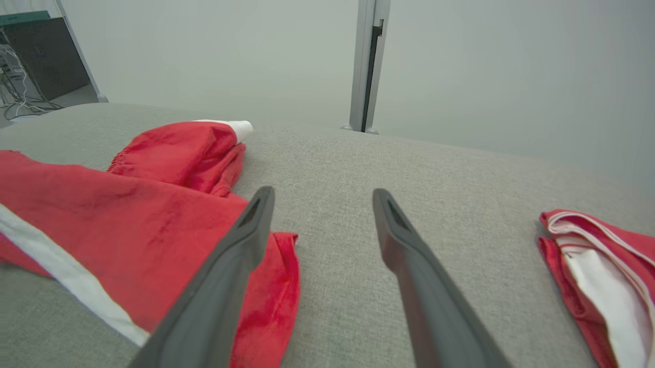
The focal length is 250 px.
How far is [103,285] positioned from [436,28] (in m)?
0.661

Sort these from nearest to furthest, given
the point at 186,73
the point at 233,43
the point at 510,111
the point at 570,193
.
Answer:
the point at 570,193 → the point at 510,111 → the point at 233,43 → the point at 186,73

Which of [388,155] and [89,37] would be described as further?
[89,37]

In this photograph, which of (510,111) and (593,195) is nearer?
(593,195)

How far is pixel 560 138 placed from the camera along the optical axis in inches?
22.11

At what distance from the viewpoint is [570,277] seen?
0.170 meters

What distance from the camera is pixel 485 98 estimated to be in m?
0.570

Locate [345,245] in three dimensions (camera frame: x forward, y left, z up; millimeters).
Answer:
(204, -16, -52)

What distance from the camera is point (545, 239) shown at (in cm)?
20.4

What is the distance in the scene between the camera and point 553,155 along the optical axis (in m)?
0.585

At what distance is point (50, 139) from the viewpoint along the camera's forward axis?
1.169ft

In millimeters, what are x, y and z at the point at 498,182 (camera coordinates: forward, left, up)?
(290, -203, -2)

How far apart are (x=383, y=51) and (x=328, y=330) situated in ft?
1.972

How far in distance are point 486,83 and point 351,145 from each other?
1.375 feet

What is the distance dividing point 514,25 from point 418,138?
0.983 ft

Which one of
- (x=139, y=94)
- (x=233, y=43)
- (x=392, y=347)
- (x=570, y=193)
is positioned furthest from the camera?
(x=139, y=94)

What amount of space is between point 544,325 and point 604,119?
630 mm

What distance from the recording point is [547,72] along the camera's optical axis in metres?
0.507

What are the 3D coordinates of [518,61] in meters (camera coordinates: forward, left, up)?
(0.512, -0.406, 0.253)

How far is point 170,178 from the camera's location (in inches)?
7.89

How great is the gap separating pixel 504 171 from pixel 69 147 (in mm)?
582

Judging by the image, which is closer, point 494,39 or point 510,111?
point 494,39

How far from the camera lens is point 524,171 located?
1.051ft
